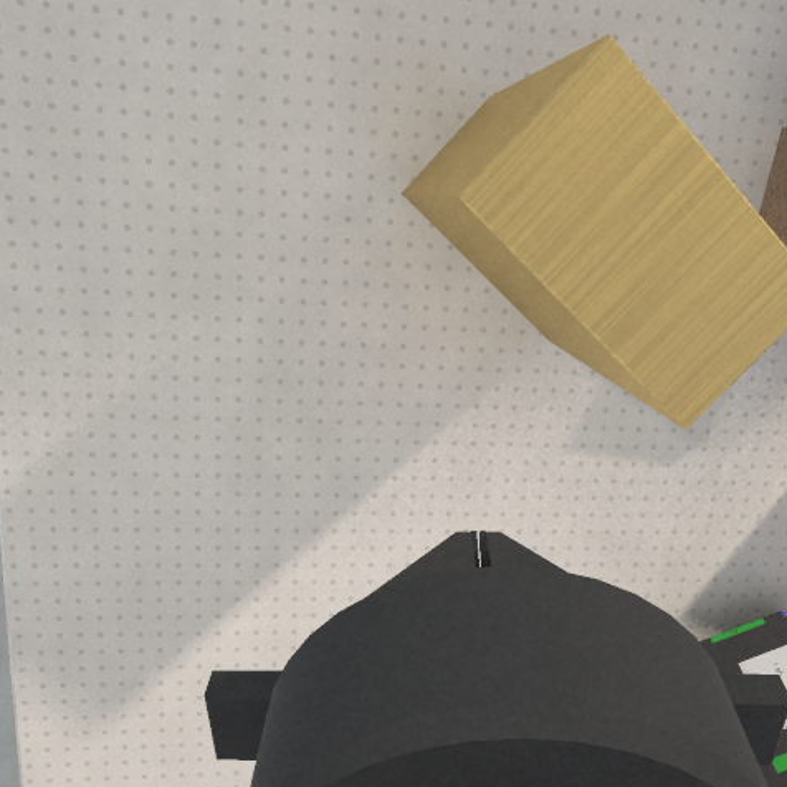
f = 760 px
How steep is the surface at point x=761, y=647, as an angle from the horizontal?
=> ~43 degrees
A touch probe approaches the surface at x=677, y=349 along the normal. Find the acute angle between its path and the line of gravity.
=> ~0 degrees
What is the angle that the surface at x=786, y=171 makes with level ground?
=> ~90 degrees
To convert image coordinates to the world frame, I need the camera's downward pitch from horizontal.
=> ~74 degrees
